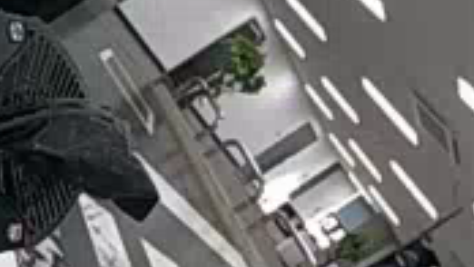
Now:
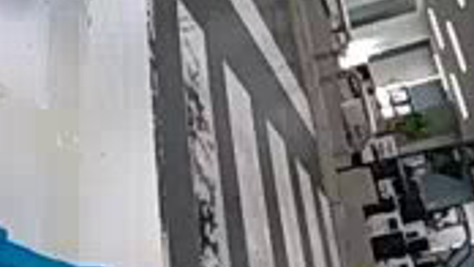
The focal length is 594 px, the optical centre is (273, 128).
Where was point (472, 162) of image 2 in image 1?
[418, 263]
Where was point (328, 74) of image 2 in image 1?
[253, 222]
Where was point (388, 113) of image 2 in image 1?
[324, 242]
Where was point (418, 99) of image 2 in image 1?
[347, 220]
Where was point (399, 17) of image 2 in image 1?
[304, 150]
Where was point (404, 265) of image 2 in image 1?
out of view
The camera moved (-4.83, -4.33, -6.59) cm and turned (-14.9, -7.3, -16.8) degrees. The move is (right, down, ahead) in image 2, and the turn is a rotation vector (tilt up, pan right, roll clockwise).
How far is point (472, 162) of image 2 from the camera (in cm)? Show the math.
Same point in image 1: (418, 263)
Lens distortion: small
Corrected for the turn = (418, 263) rotated by (14.9, 7.3, 16.8) degrees = (470, 157)
Shift in y = 157 - 162 = -5 px, too small to triangulate
Depth ≈ 711.1 cm
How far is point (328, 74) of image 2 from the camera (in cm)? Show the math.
Same point in image 1: (253, 222)
Lens distortion: small
Corrected for the turn = (253, 222) rotated by (14.9, 7.3, 16.8) degrees = (324, 70)
Shift in x = 324 - 328 = -4 px, too small to triangulate
Depth ≈ 819.6 cm
